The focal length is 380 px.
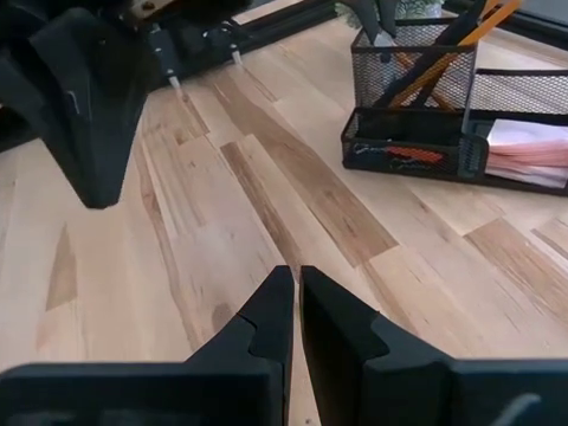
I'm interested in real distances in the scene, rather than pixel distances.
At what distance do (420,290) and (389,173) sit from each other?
128 millimetres

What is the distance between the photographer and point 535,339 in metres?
0.246

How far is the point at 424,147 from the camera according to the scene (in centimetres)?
33.7

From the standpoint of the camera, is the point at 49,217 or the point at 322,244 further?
the point at 49,217

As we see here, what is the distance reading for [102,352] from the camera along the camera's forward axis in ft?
0.958

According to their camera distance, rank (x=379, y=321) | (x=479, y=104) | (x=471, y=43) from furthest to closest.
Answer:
1. (x=479, y=104)
2. (x=471, y=43)
3. (x=379, y=321)

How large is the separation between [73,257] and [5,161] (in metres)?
0.280

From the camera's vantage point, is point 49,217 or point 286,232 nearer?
point 286,232

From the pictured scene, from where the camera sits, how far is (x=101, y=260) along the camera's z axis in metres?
0.360

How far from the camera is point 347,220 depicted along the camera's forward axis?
13.38 inches

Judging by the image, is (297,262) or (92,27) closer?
(92,27)

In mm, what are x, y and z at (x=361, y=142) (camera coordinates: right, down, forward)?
(72, -66, 364)

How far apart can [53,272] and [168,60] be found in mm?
375

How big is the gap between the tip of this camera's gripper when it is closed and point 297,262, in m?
0.210

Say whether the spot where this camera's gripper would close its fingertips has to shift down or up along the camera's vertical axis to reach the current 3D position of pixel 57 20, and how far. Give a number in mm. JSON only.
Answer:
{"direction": "up", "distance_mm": 100}

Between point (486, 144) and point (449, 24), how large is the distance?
11.7 cm

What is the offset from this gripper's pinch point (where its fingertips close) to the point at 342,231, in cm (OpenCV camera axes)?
(4.5, -0.3, 22.3)

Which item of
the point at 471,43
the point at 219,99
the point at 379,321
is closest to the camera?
the point at 379,321

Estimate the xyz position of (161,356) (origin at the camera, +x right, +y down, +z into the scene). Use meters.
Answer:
(-0.092, 0.107, 0.281)

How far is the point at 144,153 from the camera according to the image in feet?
1.562

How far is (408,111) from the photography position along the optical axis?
1.216 ft

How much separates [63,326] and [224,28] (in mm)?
505

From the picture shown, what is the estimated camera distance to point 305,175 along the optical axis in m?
0.391

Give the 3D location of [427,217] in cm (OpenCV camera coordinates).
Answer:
(11.9, 0.3, 32.6)

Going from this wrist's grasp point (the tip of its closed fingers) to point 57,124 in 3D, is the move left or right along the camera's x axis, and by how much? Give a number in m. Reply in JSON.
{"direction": "left", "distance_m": 0.105}

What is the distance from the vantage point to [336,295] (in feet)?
0.278

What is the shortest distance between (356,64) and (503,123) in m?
0.151
